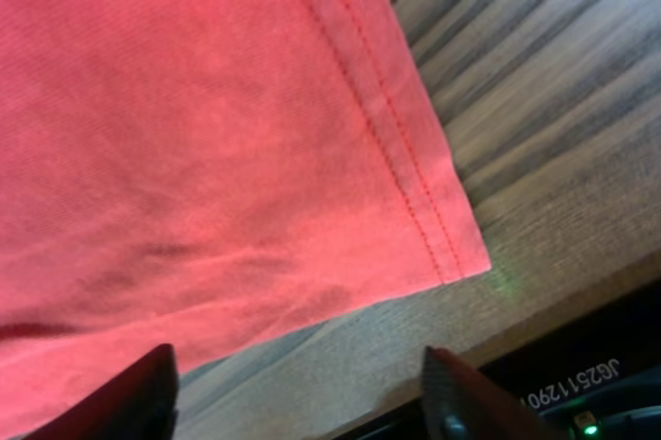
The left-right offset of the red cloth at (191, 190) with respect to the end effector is 29 mm left.
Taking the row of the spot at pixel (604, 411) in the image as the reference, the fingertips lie above it.
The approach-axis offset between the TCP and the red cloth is 21 mm.
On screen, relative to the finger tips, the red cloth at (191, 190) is higher.
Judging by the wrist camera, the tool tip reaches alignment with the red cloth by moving up.
